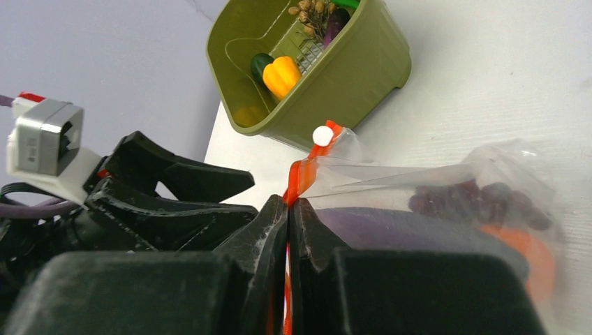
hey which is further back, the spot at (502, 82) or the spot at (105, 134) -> the spot at (105, 134)
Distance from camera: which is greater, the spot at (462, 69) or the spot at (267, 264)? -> the spot at (462, 69)
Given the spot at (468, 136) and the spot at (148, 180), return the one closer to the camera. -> the spot at (148, 180)
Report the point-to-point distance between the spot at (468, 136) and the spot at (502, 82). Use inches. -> 3.0 in
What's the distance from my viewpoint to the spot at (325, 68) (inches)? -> 14.4 in
